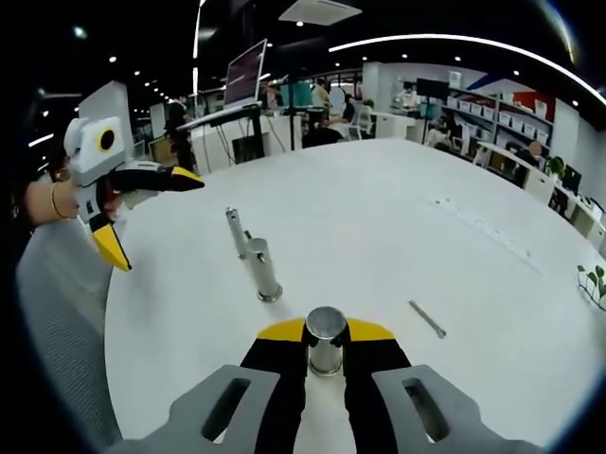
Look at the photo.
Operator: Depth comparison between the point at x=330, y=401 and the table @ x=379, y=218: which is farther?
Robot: The table @ x=379, y=218 lies farther out.
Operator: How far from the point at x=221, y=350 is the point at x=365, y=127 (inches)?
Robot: About 148.1 in apart.
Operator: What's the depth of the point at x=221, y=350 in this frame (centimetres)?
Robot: Somewhere near 13.9 cm.
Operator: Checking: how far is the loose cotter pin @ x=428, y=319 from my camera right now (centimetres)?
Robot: 15.8 cm or so.
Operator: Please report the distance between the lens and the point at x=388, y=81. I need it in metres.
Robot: Looks like 4.160 m.
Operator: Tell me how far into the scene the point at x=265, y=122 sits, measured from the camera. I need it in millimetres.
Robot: Around 1811 mm.
